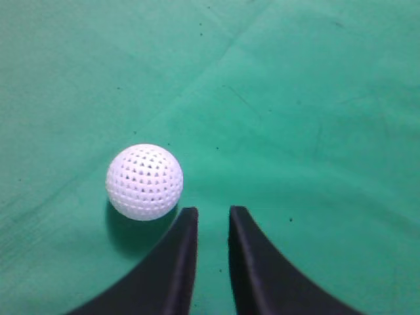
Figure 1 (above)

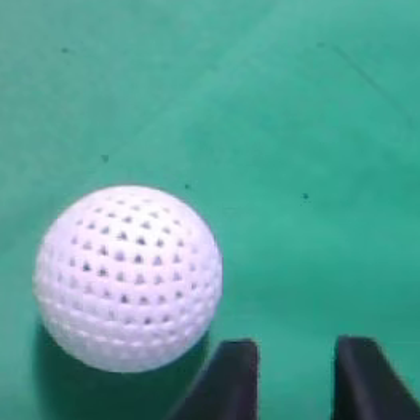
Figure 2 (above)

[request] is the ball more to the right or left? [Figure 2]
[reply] Left.
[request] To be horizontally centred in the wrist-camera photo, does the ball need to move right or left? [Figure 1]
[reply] Right.
